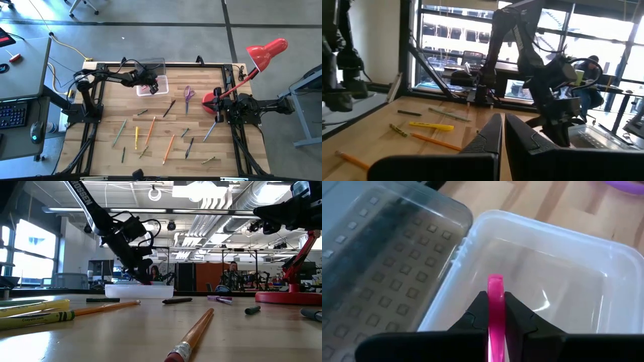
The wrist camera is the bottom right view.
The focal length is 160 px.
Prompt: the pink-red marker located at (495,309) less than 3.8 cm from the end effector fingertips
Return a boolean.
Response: True

